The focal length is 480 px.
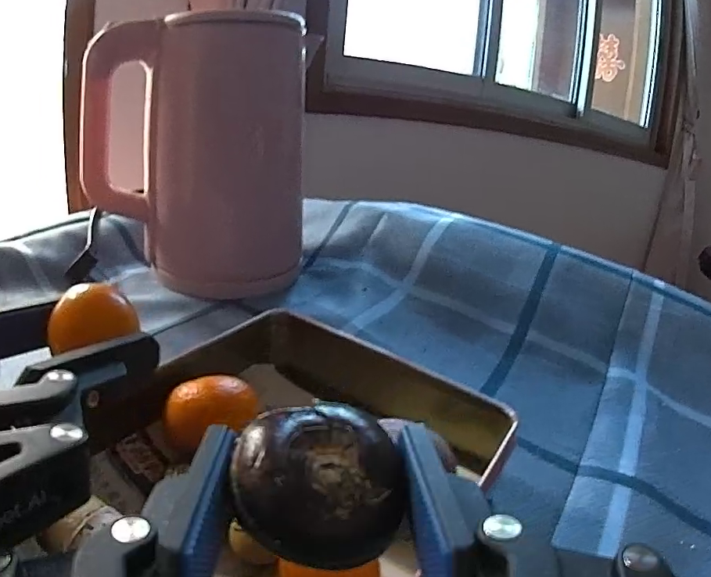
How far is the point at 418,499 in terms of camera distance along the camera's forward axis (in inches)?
3.62

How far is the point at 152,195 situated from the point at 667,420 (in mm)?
426

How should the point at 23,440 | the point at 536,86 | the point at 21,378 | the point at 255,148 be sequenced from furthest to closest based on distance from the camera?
the point at 536,86, the point at 255,148, the point at 21,378, the point at 23,440

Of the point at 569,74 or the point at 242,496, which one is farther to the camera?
the point at 569,74

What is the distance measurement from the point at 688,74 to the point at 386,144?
1.715m

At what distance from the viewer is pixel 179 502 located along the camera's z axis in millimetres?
80

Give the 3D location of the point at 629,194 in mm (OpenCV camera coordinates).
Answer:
(1241, -436, 1882)

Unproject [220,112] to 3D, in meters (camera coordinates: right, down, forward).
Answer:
(-0.097, -0.132, 0.329)

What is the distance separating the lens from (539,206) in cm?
162.5

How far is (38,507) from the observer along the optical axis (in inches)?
2.79

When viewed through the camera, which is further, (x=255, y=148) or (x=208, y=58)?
(x=255, y=148)

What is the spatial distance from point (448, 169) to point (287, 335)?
121.0 cm

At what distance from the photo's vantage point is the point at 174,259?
0.369 meters

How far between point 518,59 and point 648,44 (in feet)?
3.214

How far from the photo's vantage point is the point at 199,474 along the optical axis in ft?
0.299

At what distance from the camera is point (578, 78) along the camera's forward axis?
160.5 centimetres

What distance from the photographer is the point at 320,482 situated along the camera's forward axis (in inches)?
3.79

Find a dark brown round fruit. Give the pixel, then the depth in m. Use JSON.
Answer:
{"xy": [316, 485], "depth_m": 0.096}
